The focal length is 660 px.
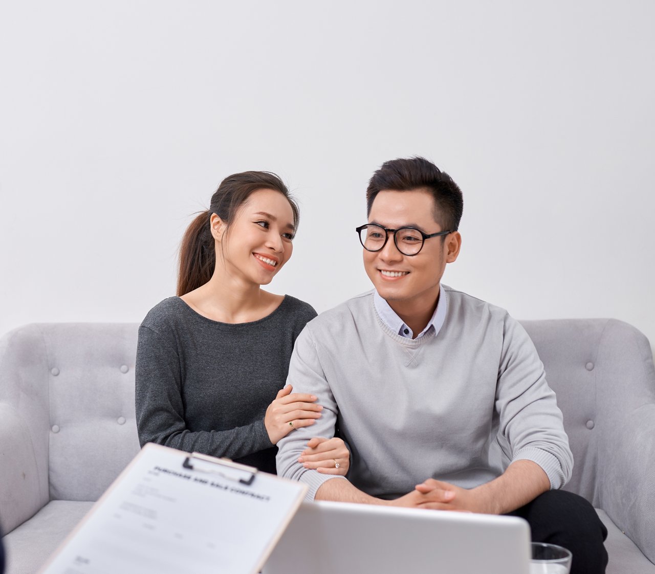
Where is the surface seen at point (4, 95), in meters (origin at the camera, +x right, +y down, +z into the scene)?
(-1.17, -0.69, 2.40)

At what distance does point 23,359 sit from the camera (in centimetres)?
213

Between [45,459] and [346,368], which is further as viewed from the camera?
[45,459]

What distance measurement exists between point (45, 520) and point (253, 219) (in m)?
1.11

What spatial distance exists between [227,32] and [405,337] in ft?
4.35

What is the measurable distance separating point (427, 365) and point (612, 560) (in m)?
0.71

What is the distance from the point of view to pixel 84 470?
7.02ft

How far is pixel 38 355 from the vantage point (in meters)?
2.17

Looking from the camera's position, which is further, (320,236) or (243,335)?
(320,236)

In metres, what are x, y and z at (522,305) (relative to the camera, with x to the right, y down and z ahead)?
(0.66, 0.06, 2.26)

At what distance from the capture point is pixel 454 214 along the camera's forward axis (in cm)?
170

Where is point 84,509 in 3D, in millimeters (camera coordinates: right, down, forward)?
(-761, 695, 2076)

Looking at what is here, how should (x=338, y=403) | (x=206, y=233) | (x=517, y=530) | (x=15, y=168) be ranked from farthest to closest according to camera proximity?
(x=15, y=168)
(x=206, y=233)
(x=338, y=403)
(x=517, y=530)

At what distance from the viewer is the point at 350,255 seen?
229cm

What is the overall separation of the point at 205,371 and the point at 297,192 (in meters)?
0.79

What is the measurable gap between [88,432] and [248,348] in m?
0.72

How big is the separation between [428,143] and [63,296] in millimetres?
1416

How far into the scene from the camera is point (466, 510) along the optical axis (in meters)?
1.26

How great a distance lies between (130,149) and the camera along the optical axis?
236 cm

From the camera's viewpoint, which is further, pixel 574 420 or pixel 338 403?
pixel 574 420

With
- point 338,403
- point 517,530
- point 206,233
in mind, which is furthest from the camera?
point 206,233

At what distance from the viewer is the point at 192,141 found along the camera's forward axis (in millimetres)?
2334

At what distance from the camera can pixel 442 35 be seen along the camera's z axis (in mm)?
2234
